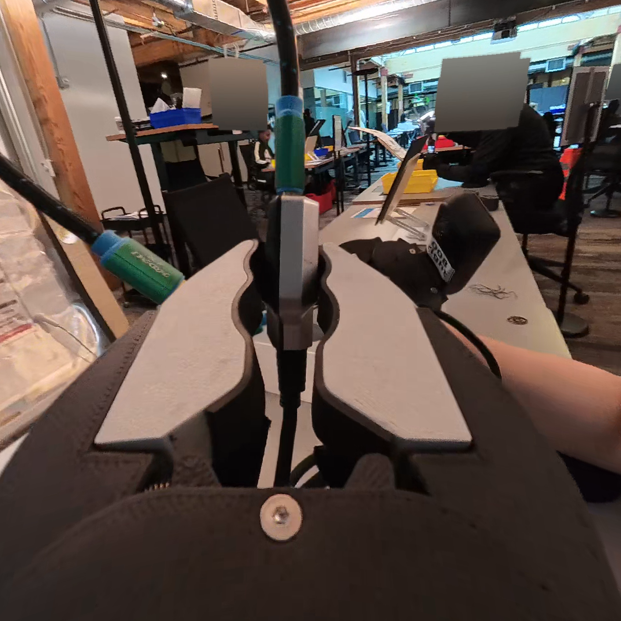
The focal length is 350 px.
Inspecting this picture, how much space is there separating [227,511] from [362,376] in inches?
1.44

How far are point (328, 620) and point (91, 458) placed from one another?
4.4 cm

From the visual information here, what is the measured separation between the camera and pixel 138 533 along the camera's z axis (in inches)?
2.01

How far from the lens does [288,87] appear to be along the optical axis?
4.22 inches

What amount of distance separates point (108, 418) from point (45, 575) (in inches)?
0.98

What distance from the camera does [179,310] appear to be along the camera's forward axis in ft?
0.303

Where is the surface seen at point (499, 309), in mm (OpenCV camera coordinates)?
(398, -8, 783)

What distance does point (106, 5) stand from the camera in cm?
380.7

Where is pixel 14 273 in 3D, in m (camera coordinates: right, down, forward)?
(-0.345, -0.044, 0.390)

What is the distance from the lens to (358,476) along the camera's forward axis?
62 millimetres

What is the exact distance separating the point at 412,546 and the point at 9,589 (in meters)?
0.051

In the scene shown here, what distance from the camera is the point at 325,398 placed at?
0.074 meters

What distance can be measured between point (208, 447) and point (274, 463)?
1.424 feet

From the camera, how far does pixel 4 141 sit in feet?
11.695

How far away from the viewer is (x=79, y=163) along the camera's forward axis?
2.593 m

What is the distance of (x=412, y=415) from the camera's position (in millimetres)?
71

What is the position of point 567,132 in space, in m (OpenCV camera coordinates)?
(1.113, -0.782, 1.526)

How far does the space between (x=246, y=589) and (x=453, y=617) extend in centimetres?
2.5
